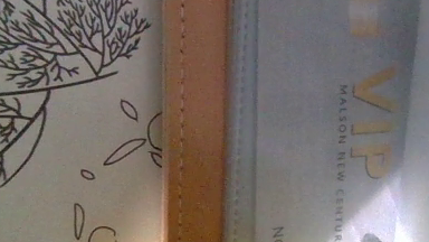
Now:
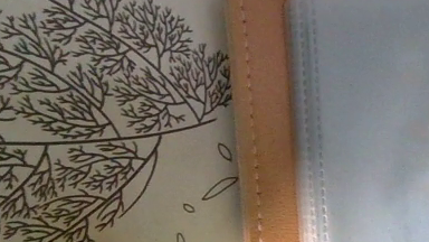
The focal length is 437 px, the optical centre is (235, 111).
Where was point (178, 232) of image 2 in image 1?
[75, 202]
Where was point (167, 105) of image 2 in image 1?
[56, 56]
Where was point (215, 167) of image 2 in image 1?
[117, 127]
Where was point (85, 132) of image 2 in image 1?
out of view
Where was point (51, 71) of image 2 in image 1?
out of view
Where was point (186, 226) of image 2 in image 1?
[84, 196]
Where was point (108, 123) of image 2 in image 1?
out of view
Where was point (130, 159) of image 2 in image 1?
[11, 118]
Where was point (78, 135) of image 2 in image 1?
out of view
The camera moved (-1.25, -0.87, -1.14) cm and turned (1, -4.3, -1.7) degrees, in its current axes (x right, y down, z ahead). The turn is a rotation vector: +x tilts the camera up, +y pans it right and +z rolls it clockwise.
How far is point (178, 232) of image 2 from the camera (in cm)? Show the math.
Match in image 1: (75, 202)
Lens distortion: small
Corrected for the turn = (75, 202) rotated by (-1, 4.3, 1.7) degrees = (108, 203)
Parallax in x = 108 - 178 = -70 px
Pixels from centre = 108 - 235 = -127 px
Depth = (focal length * move right - pixels from centre * move ahead) / parallax = (437 * (-1.25) - (-127) * (-1.14)) / (-70) = (-546.25 - 144.78) / (-70) = -691.03 / (-70) = 9.9 cm
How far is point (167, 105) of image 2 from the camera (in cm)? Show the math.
Match in image 1: (56, 56)
Lens distortion: small
Corrected for the turn = (56, 56) rotated by (-1, 4.3, 1.7) degrees = (95, 60)
Parallax in x = 95 - 167 = -72 px
Pixels from centre = 95 - 235 = -140 px
Depth = (focal length * move right - pixels from centre * move ahead) / parallax = (437 * (-1.25) - (-140) * (-1.14)) / (-72) = (-546.25 - 159.6) / (-72) = -705.85 / (-72) = 9.8 cm
